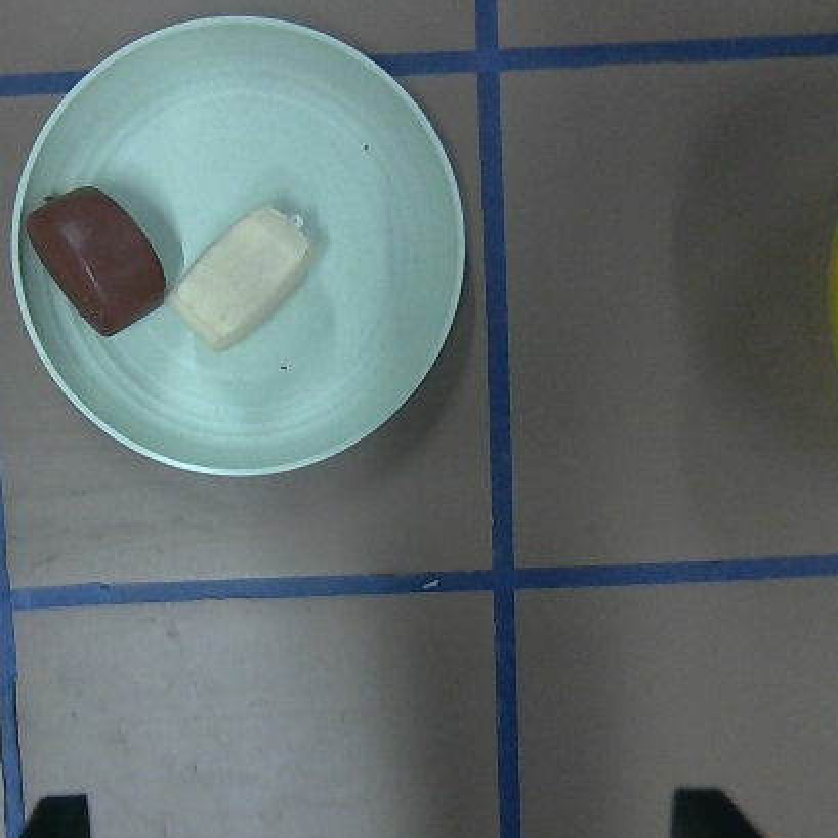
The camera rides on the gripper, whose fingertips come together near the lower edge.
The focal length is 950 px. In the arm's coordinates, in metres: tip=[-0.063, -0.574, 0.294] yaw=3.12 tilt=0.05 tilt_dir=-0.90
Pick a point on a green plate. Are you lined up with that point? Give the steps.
Green plate: at (220, 117)
Where the gripper would land: (347, 554)
Error right in the picture ≈ -0.056 m
Error up in the picture ≈ 0.203 m
Picture right, in the arm's axes = (cos(yaw), sin(yaw)) = (cos(3.12), sin(3.12)) = (-1.000, 0.022)
Picture up, in the arm's axes = (-sin(yaw), cos(yaw)) = (-0.022, -1.000)
Move = error right × picture right + error up × picture up = -0.056 × (-1.000, 0.022) + 0.203 × (-0.022, -1.000) = (0.052, -0.204) m
Target = tip + move = (-0.063, -0.574) + (0.052, -0.204) = (-0.011, -0.778) m
Length of the move = √(0.052² + (-0.204)²) = 0.211 m
Lined up (within 0.02 m)? 0.211 ≥ 0.02, so no
